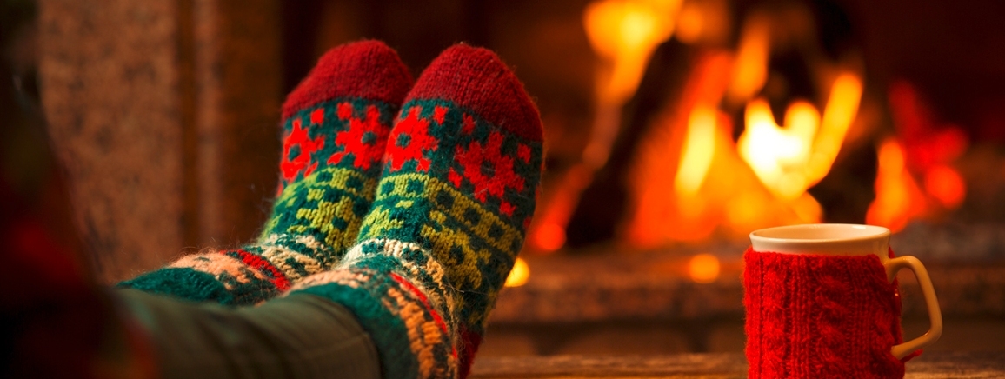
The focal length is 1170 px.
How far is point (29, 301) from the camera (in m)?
0.467
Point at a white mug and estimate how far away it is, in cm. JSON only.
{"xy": [855, 246], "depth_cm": 63.9}
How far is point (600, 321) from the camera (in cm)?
112.0
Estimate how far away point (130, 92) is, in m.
1.154
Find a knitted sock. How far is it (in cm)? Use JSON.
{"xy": [308, 182], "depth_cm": 87.7}
